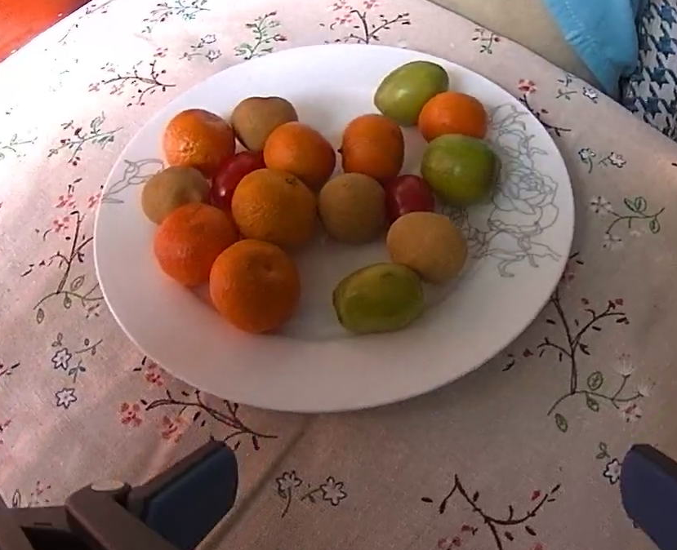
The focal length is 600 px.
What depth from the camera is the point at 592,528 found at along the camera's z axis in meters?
0.18

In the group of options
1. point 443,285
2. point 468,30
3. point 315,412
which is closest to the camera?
point 315,412

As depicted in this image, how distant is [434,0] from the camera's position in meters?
0.35

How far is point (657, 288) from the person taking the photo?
0.745 feet

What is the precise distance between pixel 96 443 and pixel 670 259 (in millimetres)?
244

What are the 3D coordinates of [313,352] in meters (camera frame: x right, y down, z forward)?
(-0.009, 0.027, 0.212)

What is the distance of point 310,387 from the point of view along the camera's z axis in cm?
20.1

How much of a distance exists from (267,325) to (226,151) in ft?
0.29

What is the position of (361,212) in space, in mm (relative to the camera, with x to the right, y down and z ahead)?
(8, -24, 231)

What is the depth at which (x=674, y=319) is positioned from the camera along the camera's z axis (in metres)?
0.22

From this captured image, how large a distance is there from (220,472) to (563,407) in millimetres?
137

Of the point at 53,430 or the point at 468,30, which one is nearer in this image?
the point at 53,430

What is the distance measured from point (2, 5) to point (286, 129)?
26.9 centimetres

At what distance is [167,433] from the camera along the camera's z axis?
8.15 inches

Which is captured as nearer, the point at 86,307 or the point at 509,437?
the point at 509,437

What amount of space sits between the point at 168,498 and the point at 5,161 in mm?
282

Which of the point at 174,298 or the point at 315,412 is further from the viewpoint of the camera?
the point at 174,298

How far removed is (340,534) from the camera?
7.20 inches

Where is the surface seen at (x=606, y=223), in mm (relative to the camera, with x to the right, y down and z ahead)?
(117, -24, 250)

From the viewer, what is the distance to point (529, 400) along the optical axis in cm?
20.6

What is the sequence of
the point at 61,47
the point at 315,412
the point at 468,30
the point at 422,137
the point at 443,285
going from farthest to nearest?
the point at 61,47 → the point at 468,30 → the point at 422,137 → the point at 443,285 → the point at 315,412

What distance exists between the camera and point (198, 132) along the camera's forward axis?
25.3cm

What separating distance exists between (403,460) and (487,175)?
115mm
